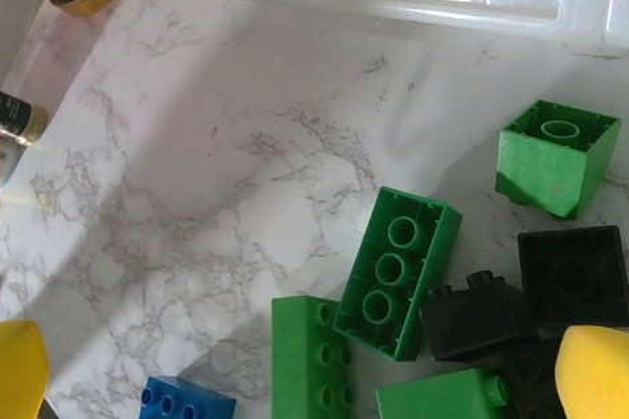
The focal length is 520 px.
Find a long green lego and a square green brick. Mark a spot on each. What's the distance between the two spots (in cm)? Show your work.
Long green lego: at (441, 418), depth: about 17.3 cm
Square green brick: at (556, 149), depth: about 17.9 cm
Offset across the image: about 9.9 cm
Depth offset = 17.9 - 17.3 = 0.6 cm
Total distance = sqrt(offset across the image^2 + depth offset^2) = sqrt(9.9^2 + 0.6^2) = 9.9 cm
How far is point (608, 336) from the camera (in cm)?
8.4
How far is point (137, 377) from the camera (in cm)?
30.6
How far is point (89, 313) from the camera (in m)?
0.35
